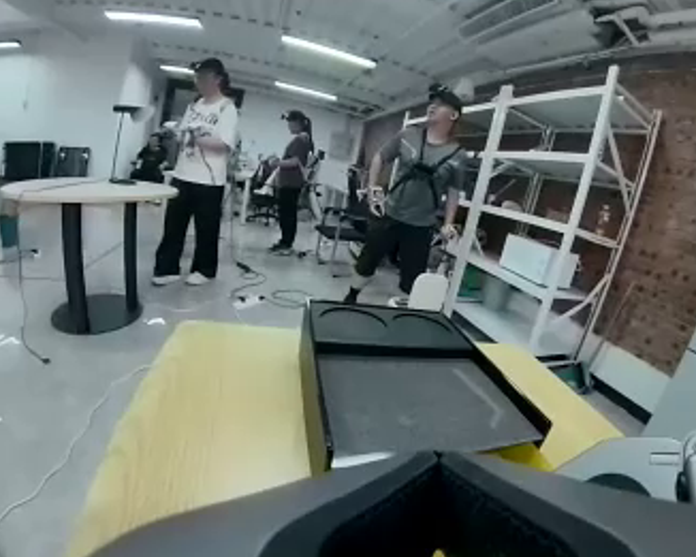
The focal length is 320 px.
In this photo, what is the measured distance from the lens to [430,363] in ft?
3.784

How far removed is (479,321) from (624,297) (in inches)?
144.24

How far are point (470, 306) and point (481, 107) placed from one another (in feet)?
18.835

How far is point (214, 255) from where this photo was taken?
8.528 meters

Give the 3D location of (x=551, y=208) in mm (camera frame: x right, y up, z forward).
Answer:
(5555, 2113, 7673)

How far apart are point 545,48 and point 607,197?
198.04 inches

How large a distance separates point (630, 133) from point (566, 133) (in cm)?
209.7

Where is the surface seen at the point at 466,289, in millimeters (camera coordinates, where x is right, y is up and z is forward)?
(3582, -303, 9331)

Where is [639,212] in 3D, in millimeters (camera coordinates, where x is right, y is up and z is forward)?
(6310, 1665, 5181)

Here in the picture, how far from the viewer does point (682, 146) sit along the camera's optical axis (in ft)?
13.662

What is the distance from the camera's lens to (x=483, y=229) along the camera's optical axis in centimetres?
1004.3

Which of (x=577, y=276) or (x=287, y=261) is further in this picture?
(x=287, y=261)

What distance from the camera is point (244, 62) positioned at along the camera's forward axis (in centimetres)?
1774.3

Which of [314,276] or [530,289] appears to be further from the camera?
[314,276]

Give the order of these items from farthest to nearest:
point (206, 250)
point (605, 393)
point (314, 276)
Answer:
point (314, 276) > point (206, 250) > point (605, 393)

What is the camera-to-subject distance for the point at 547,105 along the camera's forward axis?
5.988m

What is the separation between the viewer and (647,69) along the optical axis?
187.80 inches

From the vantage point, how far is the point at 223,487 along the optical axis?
2.612 feet

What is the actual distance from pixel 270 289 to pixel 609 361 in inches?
347.22

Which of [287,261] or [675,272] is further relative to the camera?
[287,261]

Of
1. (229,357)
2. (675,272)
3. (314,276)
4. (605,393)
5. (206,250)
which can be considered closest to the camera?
(229,357)

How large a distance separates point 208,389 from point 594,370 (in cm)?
806.8

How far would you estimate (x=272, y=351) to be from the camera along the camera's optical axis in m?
1.527
